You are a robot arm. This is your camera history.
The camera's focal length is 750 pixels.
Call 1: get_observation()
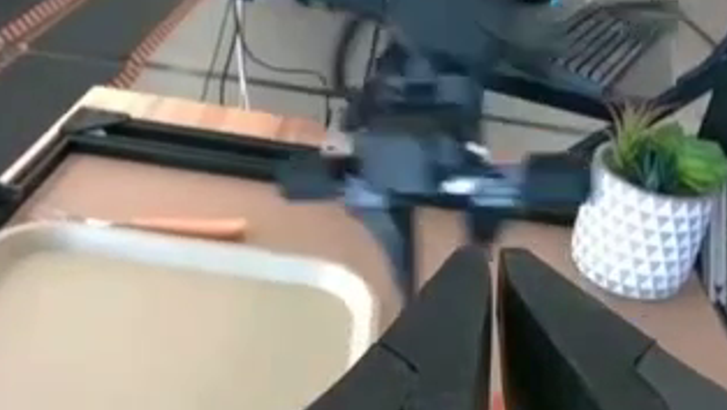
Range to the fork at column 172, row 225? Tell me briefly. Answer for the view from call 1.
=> About 733 millimeters.
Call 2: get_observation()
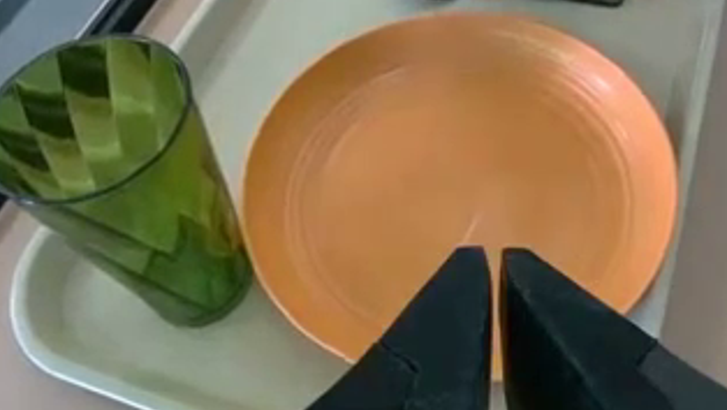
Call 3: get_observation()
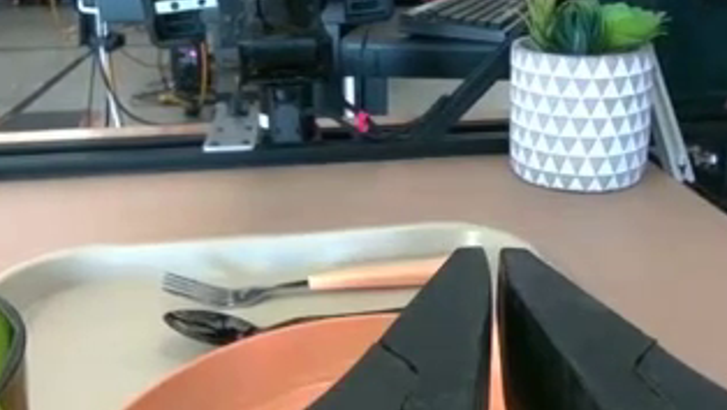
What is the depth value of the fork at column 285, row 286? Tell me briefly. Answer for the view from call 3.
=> 488 millimeters or so.
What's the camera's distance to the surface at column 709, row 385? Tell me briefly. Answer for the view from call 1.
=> Maybe 65 millimeters.
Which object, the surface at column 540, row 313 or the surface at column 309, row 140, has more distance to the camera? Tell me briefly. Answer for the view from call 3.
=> The surface at column 309, row 140 is the farther one.
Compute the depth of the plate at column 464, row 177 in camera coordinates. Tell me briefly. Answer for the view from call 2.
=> Roughly 455 millimeters from the viewpoint.
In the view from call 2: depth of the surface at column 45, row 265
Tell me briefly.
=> I'd say 463 millimeters.
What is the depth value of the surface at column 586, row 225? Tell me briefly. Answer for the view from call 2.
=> That's 422 millimeters.
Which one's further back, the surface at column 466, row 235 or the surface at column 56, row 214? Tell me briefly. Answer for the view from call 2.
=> I think the surface at column 466, row 235.
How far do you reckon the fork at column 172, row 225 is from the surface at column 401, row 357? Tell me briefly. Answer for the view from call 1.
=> About 686 millimeters, straight-line.
